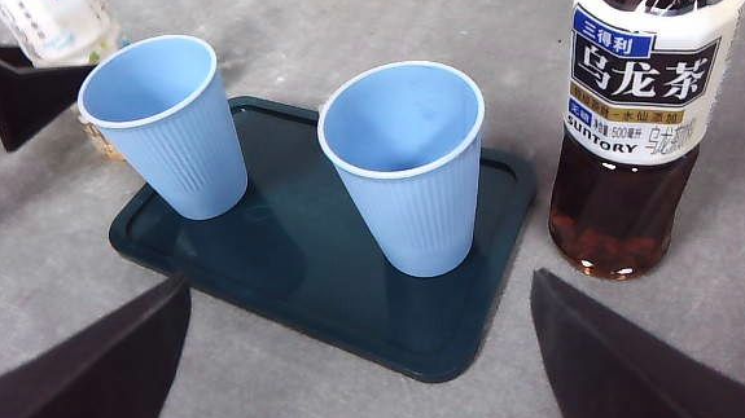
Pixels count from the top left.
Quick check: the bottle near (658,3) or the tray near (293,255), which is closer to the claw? bottle
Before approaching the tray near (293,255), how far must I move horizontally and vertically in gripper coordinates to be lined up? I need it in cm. left: 4.2; down: 12.2
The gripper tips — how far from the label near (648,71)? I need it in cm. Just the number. 15.6
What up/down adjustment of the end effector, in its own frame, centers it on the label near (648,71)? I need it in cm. up: 2.0
